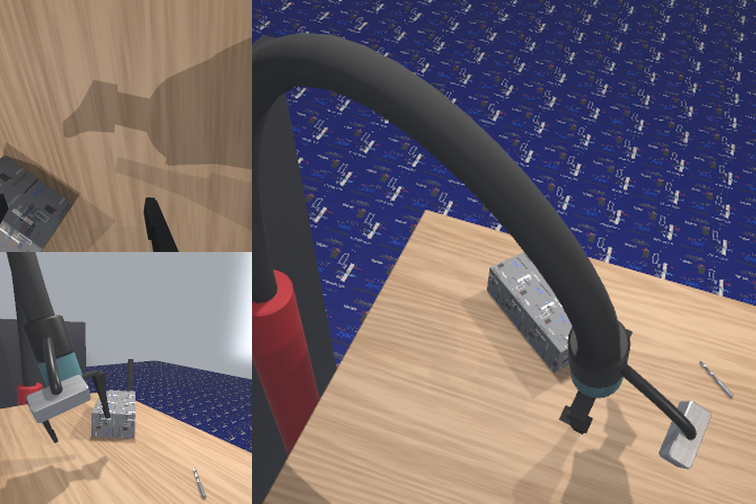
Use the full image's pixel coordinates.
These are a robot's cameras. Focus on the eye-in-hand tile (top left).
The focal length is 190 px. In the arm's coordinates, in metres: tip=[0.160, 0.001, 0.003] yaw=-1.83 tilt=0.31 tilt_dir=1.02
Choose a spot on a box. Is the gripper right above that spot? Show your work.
Box: pixel (23, 203)
Going straight down, the gripper lands at: (101, 158)
Offset right in the image ≈ -0.072 m
Offset up in the image ≈ -0.048 m
Image right, in the arm's axes = (cos(yaw), sin(yaw)) = (cos(-1.83), sin(-1.83)) = (-0.256, -0.967)
Image up, in the arm's axes = (-sin(yaw), cos(yaw)) = (0.967, -0.256)
Move = offset right * image right + offset up * image up = -0.072 * (-0.256, -0.967) + (-0.048) * (0.967, -0.256) = (-0.028, 0.082) m
Target = tip + move = (0.160, 0.001) + (-0.028, 0.082) = (0.132, 0.083) m
Length of the move = sqrt((-0.028)^2 + 0.082^2) = 0.087 m
Lined up (within 0.02 m)? 0.087 >= 0.02, so no
